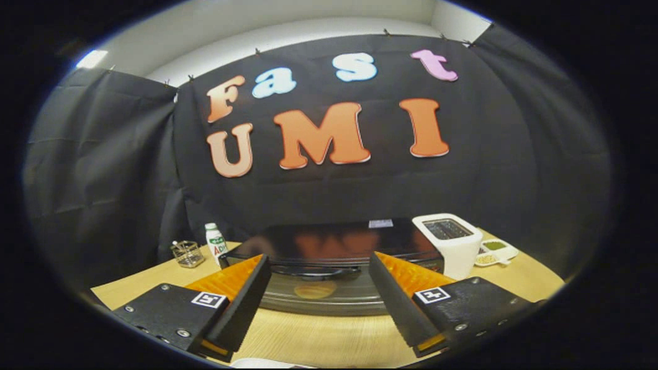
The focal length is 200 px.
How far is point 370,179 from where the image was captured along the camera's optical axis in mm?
807

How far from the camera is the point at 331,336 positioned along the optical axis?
249mm

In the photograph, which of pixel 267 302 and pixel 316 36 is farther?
pixel 316 36

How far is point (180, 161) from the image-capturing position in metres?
1.01

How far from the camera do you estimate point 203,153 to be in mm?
967

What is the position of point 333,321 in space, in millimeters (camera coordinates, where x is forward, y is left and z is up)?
(281, -11, -277)

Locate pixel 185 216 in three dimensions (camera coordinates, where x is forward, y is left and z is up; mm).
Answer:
(1025, 893, -228)

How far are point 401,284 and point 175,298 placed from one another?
0.379ft

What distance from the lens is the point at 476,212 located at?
723mm

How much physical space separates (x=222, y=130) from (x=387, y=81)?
0.85 meters

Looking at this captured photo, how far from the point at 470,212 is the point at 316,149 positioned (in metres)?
0.75

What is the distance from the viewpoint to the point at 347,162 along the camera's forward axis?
813 millimetres

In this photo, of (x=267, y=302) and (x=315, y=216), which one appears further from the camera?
(x=315, y=216)

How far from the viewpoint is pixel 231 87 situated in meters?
0.89

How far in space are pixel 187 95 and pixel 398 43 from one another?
126.3cm

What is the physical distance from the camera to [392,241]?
0.34 meters

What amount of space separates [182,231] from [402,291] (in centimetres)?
133.4

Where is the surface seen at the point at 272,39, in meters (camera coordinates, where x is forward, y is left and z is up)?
(0.852, 0.314, 0.980)

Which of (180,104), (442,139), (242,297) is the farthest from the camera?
(180,104)

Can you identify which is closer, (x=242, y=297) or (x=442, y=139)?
(x=242, y=297)

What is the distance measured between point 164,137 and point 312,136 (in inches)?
37.45

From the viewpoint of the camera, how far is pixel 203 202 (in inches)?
39.93

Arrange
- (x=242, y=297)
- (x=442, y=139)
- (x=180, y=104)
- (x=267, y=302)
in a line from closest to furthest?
(x=242, y=297) → (x=267, y=302) → (x=442, y=139) → (x=180, y=104)
